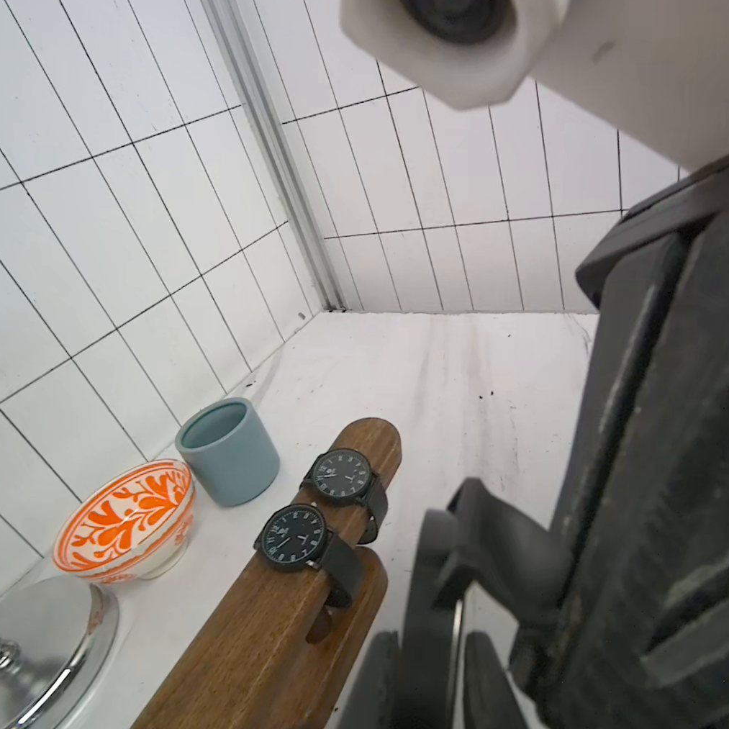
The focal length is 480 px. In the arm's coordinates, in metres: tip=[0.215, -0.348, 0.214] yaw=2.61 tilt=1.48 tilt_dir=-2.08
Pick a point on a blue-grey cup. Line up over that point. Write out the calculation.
Blue-grey cup: pixel (223, 442)
Spot straight below the gripper: (423, 654)
Gap right in the image: about -0.217 m
Gap up in the image: about 0.284 m
Image right, in the arm's axes = (cos(yaw), sin(yaw)) = (cos(2.61), sin(2.61)) = (-0.862, 0.507)
Image up, in the arm's axes = (-sin(yaw), cos(yaw)) = (-0.507, -0.862)
Move = gap right * image right + gap up * image up = -0.217 * (-0.862, 0.507) + 0.284 * (-0.507, -0.862) = (0.043, -0.355) m
New position = tip + move = (0.215, -0.348) + (0.043, -0.355) = (0.258, -0.703) m
Length of the move = sqrt(0.043^2 + (-0.355)^2) = 0.358 m
Already lined up (within 0.02 m)? 0.358 >= 0.02, so no
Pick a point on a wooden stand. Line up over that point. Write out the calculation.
Wooden stand: pixel (247, 663)
Spot straight below the gripper: (423, 654)
Gap right in the image: about -0.121 m
Gap up in the image: about 0.079 m
Image right, in the arm's axes = (cos(yaw), sin(yaw)) = (cos(2.61), sin(2.61)) = (-0.862, 0.507)
Image up, in the arm's axes = (-sin(yaw), cos(yaw)) = (-0.507, -0.862)
Move = gap right * image right + gap up * image up = -0.121 * (-0.862, 0.507) + 0.079 * (-0.507, -0.862) = (0.064, -0.129) m
New position = tip + move = (0.215, -0.348) + (0.064, -0.129) = (0.279, -0.477) m
Length of the move = sqrt(0.064^2 + (-0.129)^2) = 0.144 m
Already lined up (within 0.02 m)? 0.144 >= 0.02, so no
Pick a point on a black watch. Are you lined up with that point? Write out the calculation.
Black watch: pixel (343, 478)
Spot straight below the gripper: (423, 654)
Gap right in the image: about -0.080 m
Gap up in the image: about 0.180 m
Image right, in the arm's axes = (cos(yaw), sin(yaw)) = (cos(2.61), sin(2.61)) = (-0.862, 0.507)
Image up, in the arm's axes = (-sin(yaw), cos(yaw)) = (-0.507, -0.862)
Move = gap right * image right + gap up * image up = -0.080 * (-0.862, 0.507) + 0.180 * (-0.507, -0.862) = (-0.022, -0.196) m
New position = tip + move = (0.215, -0.348) + (-0.022, -0.196) = (0.193, -0.544) m
Length of the move = sqrt((-0.022)^2 + (-0.196)^2) = 0.197 m
Lined up (within 0.02 m)? 0.197 >= 0.02, so no
